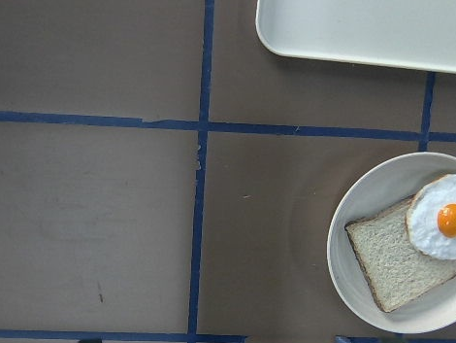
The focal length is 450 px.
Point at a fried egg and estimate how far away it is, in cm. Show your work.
Pixel: (447, 216)
Opposite edges: (448, 175), (448, 258)
Size in the image = 258 - 175 = 83 px
Actual size ≈ 8.9 cm
Distance from the camera = focal length × actual size / size in the image = 450 × 8.9 / 83 = 48.3 cm
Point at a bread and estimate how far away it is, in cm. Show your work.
Pixel: (398, 271)
Opposite edges: (393, 206), (433, 288)
Size in the image = √((433 - 393)² + (288 - 206)²) = 91 px
Actual size ≈ 10.3 cm
Distance from the camera = focal length × actual size / size in the image = 450 × 10.3 / 91 = 50.9 cm
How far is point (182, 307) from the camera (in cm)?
51.2
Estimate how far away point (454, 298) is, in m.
0.494
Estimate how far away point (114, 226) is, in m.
0.489
